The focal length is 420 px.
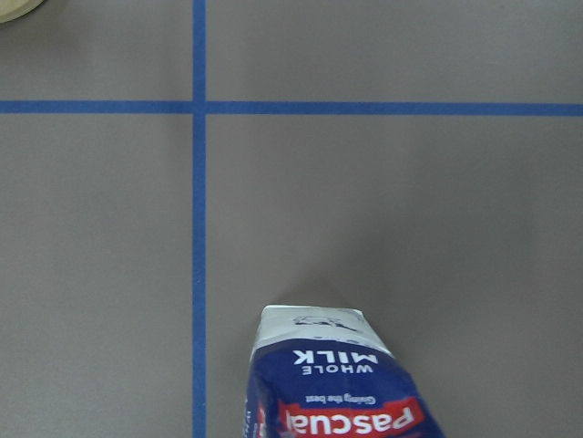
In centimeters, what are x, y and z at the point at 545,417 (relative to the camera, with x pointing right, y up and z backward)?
(19.4, -15.0, -32.2)

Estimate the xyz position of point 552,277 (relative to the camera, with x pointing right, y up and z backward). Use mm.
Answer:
(200, -43, -325)

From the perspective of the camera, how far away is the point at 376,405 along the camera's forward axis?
0.170 m

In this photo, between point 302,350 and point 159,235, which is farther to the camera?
point 159,235

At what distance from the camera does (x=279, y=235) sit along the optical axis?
32.3 cm

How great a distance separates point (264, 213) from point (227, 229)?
0.031 m

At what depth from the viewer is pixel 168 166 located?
323mm

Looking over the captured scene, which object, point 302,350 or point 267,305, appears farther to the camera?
point 267,305

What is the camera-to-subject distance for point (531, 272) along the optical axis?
325mm

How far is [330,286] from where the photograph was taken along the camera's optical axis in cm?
32.2

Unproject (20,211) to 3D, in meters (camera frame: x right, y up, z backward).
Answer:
(-0.206, 0.008, -0.320)

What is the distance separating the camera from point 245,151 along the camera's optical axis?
1.063 ft

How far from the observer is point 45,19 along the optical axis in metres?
0.324

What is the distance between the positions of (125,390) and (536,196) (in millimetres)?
346

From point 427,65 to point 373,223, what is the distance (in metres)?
0.129

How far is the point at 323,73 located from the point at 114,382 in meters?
0.283

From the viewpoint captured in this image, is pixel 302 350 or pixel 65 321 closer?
pixel 302 350

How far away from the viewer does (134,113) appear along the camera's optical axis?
323 mm

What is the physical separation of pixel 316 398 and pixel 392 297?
0.549ft

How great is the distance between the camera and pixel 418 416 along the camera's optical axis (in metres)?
0.170

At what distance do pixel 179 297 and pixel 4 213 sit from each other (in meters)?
0.148
